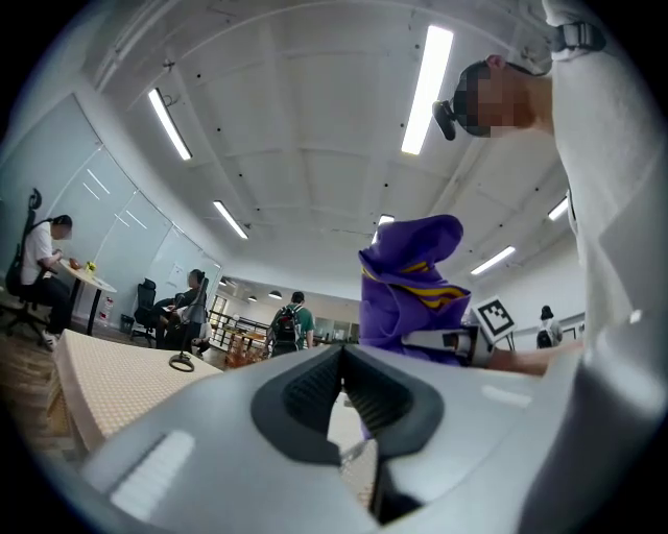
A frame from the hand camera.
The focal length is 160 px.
Which sits in front relative to the camera, the point at (289, 267) or the point at (316, 159)? -> The point at (316, 159)
Please report how much more distance separates the camera from the point at (191, 234) than from the point at (449, 211). -> 0.50 meters
Which is farther out, the point at (319, 285) or the point at (343, 326)? -> The point at (343, 326)
Less than 7 meters between the lens and the point at (196, 266)? Write 1 for yes and 0 for no. -> 1
Give me the direct distance from the point at (191, 234) to the point at (316, 159). -> 3.29 meters
